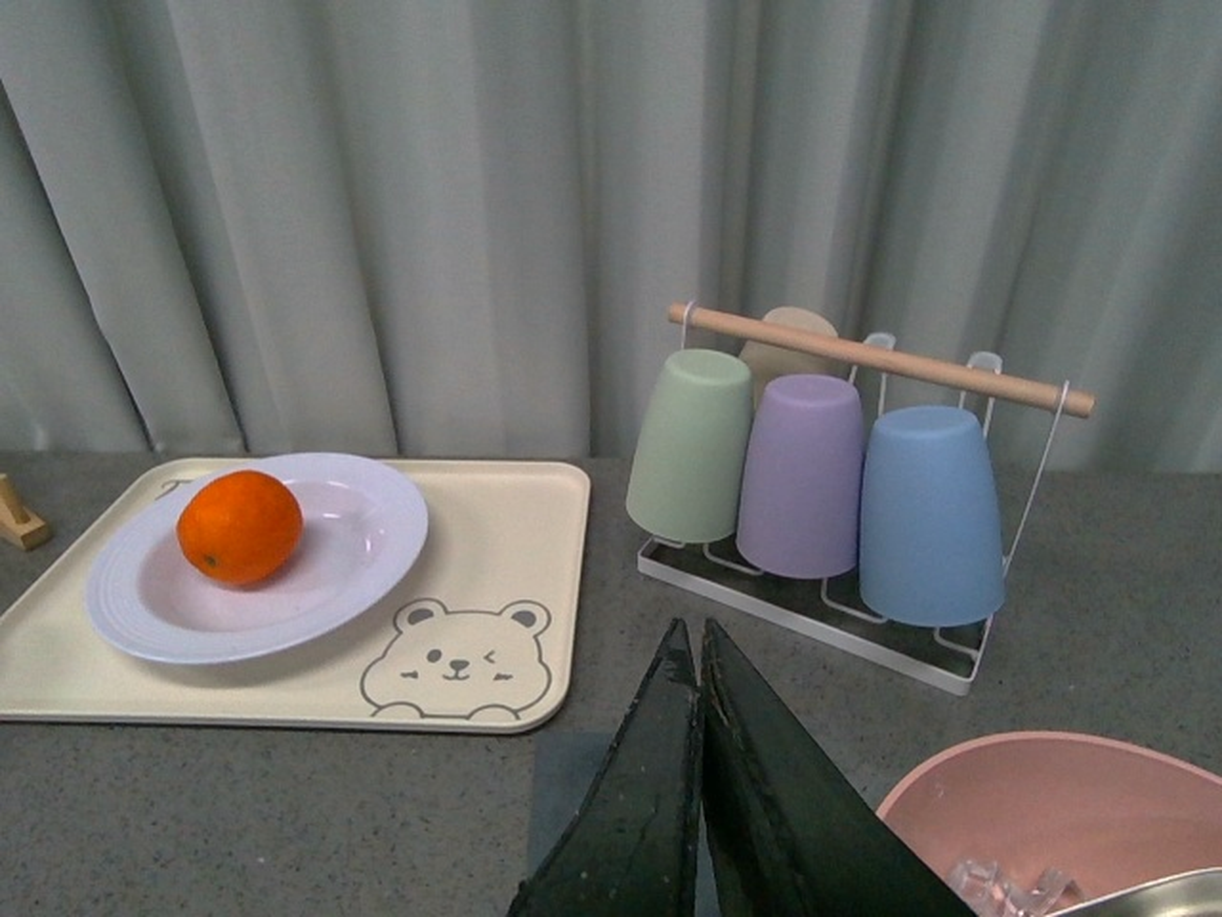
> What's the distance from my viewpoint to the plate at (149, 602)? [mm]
Close to 496 mm.
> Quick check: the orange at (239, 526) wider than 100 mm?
no
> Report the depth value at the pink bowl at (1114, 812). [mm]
309 mm.
